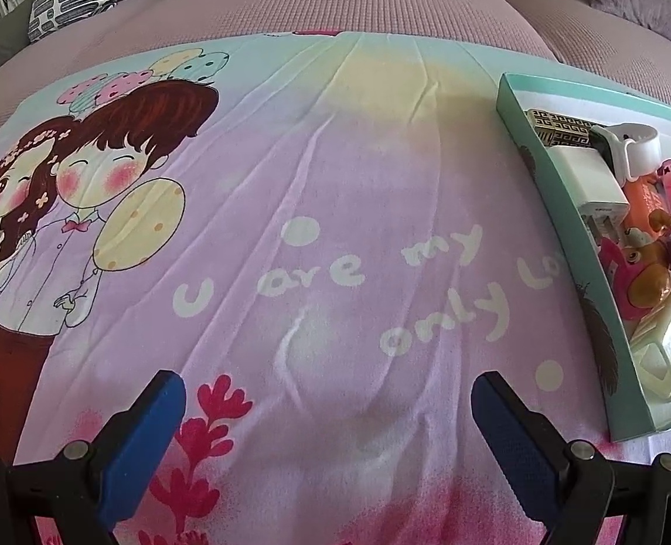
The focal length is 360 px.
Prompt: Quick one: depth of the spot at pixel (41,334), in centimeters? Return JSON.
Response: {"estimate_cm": 15.0}

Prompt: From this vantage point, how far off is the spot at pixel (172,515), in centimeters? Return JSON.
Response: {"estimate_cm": 10.7}

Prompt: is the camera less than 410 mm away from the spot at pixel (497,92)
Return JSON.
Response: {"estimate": true}

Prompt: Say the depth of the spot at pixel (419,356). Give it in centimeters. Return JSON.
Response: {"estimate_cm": 14.0}

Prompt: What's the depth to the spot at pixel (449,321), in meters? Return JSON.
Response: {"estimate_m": 0.147}

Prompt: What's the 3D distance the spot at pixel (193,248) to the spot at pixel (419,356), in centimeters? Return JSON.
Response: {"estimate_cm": 12.1}

